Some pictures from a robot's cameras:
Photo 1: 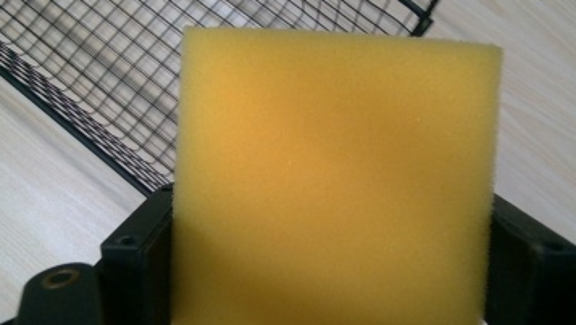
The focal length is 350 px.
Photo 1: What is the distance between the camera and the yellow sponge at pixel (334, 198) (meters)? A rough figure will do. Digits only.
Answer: 0.07
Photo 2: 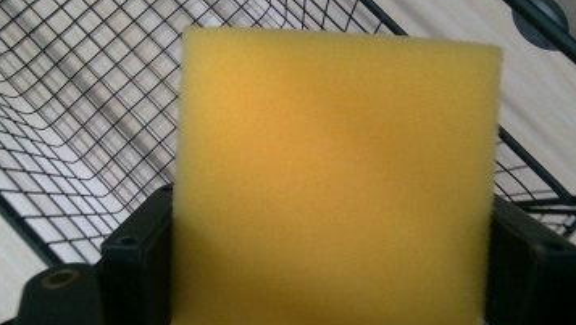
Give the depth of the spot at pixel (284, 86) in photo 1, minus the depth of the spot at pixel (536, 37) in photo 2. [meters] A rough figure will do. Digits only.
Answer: -0.15
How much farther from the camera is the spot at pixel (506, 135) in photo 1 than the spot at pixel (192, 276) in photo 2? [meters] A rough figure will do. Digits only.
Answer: 0.17
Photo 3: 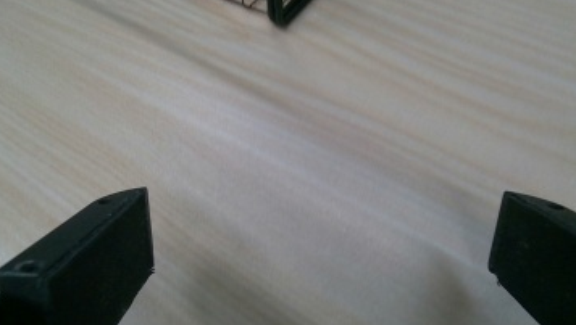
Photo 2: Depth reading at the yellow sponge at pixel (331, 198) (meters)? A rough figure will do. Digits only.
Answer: 0.07
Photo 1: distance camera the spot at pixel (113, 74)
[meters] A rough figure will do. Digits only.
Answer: 0.24
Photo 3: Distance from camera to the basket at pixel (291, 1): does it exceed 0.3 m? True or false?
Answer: false
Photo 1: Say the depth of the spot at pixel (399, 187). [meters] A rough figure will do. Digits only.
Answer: 0.07
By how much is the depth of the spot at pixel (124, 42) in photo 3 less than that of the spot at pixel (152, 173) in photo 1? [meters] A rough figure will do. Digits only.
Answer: 0.07
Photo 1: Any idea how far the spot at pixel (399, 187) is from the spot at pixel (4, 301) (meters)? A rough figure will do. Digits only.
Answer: 0.26
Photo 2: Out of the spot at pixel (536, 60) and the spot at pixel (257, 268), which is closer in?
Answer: spot at pixel (257, 268)
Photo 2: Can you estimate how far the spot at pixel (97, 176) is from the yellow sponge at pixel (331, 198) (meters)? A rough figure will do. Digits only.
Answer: 0.18
